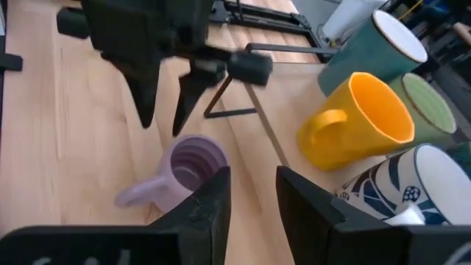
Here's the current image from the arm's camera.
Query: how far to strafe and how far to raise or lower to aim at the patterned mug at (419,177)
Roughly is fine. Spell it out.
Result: Right one hundred forty-two millimetres and down forty-seven millimetres.
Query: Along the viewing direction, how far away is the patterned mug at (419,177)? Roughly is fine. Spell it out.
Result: One hundred ninety-six millimetres.
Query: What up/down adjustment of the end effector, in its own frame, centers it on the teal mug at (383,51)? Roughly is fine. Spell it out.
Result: Up forty-eight millimetres.
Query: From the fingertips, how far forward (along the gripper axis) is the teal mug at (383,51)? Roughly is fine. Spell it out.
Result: Two hundred nineteen millimetres.
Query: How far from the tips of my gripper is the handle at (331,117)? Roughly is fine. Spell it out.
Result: One hundred fifty-eight millimetres.
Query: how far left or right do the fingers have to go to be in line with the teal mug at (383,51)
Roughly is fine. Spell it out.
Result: Right one hundred seventy-six millimetres.
